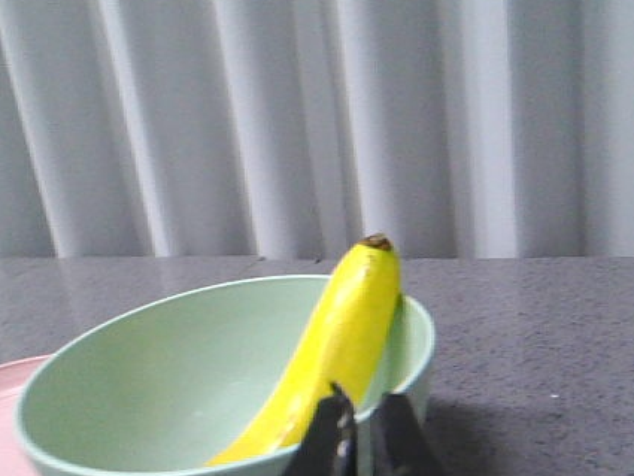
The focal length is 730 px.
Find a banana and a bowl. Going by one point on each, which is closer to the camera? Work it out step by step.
Banana: pixel (340, 345), depth ≈ 36.5 cm
Bowl: pixel (123, 417), depth ≈ 40.8 cm
Compare the depths: 36.5 < 40.8
Closer to the camera: banana
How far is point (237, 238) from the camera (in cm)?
82.8
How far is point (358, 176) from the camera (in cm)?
74.9
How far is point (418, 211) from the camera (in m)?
0.742
